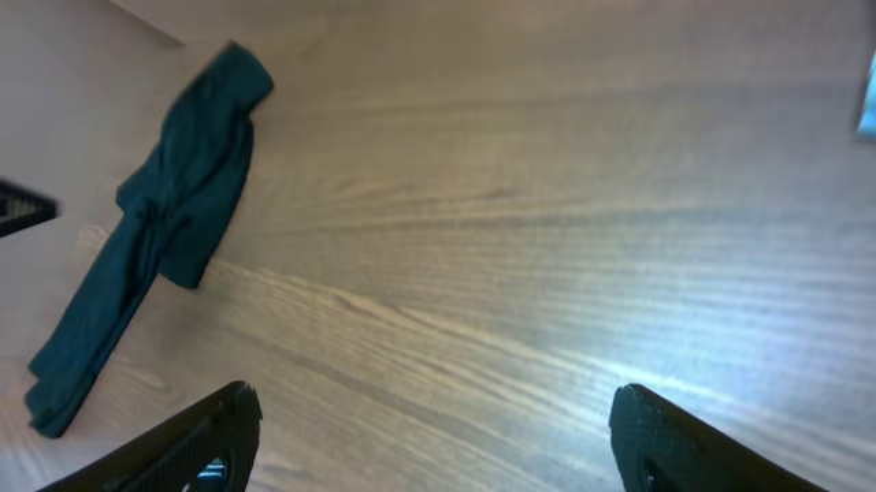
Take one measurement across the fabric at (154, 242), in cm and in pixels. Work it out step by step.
Real span ≈ 61.3 cm
Opposite edges: (56, 436), (250, 55)
Span in pixels = √((250 - 56)² + (436 - 55)²) = 428 px
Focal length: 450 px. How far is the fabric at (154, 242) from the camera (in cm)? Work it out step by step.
Distance = focal length × real span / span in pixels = 450 × 61.3 / 428 = 64.5 cm
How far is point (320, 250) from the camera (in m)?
0.48
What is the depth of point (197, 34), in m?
0.81
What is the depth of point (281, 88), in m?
0.62
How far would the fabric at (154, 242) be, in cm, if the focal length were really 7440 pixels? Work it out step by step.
Distance = focal length × real span / span in pixels = 7440 × 61.3 / 428 = 1065.6 cm
